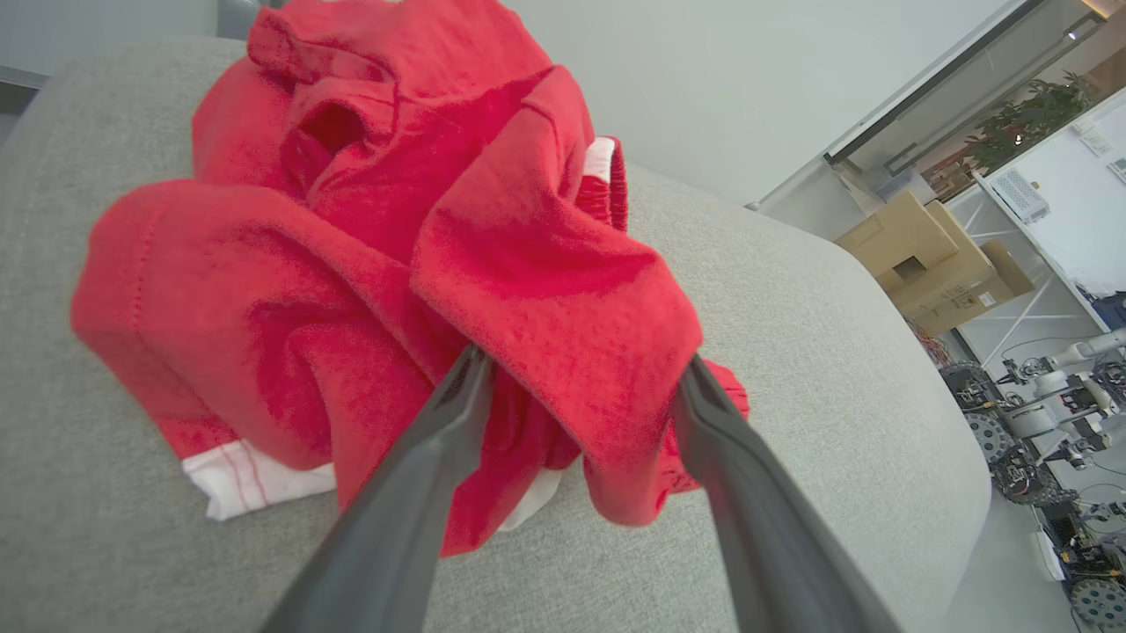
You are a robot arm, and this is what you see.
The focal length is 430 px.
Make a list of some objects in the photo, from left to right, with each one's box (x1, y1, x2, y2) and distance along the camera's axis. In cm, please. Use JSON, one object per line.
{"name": "whiteboard", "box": [502, 0, 1021, 205], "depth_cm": 73.4}
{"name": "cardboard box", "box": [836, 193, 958, 292], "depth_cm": 197.1}
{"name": "cardboard box", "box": [885, 201, 995, 314], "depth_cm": 200.8}
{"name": "cardboard box", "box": [904, 240, 1035, 336], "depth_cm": 214.1}

